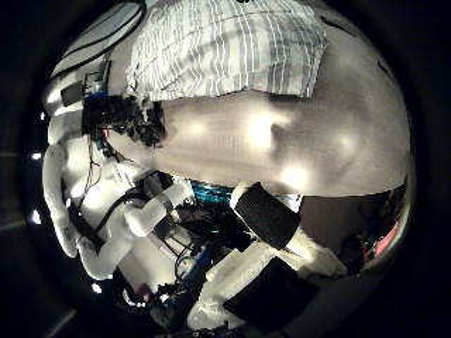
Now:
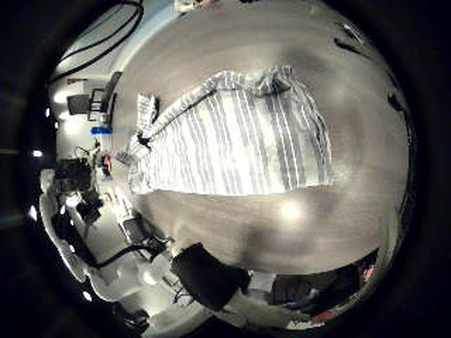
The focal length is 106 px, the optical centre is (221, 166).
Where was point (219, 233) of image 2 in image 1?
[219, 126]
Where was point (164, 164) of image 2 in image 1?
[160, 70]
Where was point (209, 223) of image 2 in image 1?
[206, 116]
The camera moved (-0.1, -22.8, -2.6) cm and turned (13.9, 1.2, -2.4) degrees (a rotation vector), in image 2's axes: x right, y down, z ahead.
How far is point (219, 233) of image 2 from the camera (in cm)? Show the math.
Match in image 1: (219, 126)
Lens distortion: too large to triangulate
Depth ≈ 27.9 cm
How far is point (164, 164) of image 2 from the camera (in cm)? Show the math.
Match in image 1: (160, 70)
Lens distortion: too large to triangulate
Depth ≈ 30.3 cm
